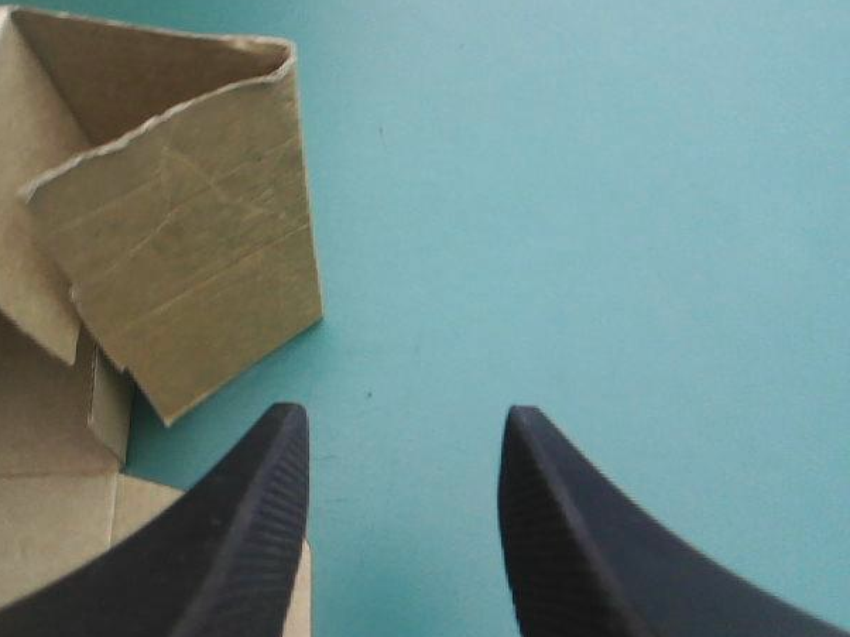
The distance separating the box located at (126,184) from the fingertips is one hundred fifty-nine millimetres.
